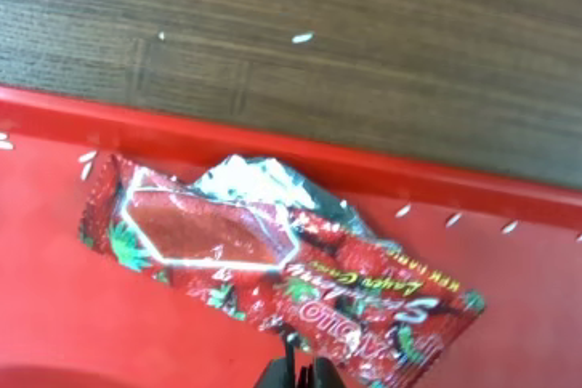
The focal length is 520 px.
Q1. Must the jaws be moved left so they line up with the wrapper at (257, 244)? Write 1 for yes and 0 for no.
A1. 1

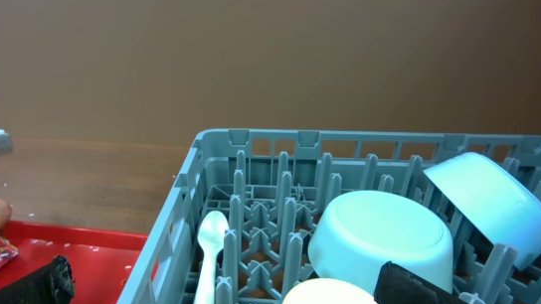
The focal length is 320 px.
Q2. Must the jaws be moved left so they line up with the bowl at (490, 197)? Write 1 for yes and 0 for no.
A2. 0

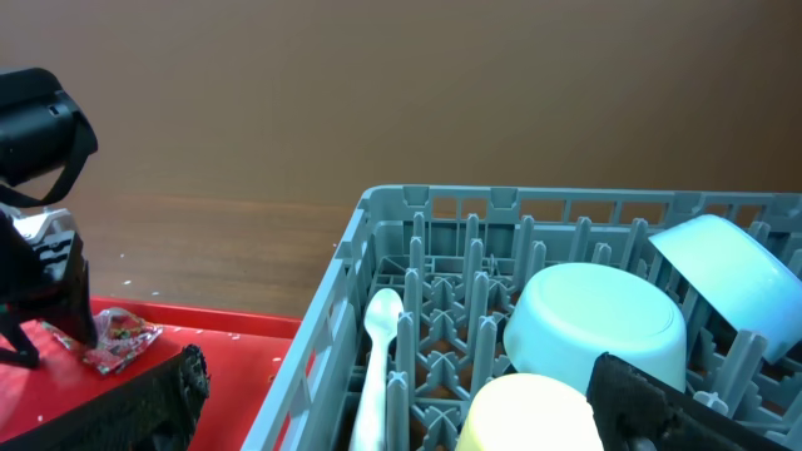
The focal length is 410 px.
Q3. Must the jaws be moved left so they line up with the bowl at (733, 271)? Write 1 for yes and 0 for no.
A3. 0

